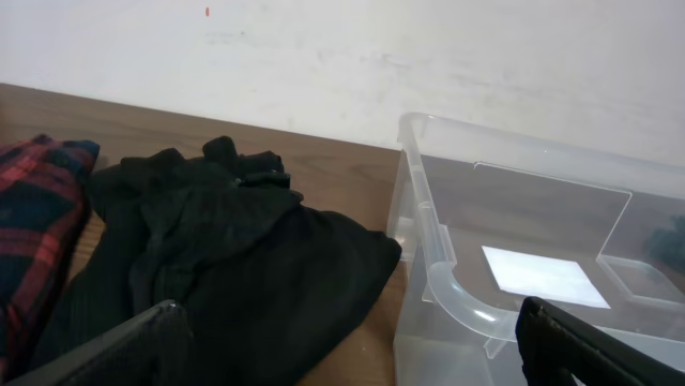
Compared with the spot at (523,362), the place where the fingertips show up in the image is higher.
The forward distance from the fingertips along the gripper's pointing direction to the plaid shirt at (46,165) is 9.0 inches.
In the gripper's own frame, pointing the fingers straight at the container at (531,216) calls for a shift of 9.0 inches right and 5.5 inches down.
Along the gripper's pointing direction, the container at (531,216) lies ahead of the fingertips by 11.8 inches.
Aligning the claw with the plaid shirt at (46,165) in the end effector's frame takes 11.0 inches left and 1.8 inches down.
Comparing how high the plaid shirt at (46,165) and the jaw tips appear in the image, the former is higher.
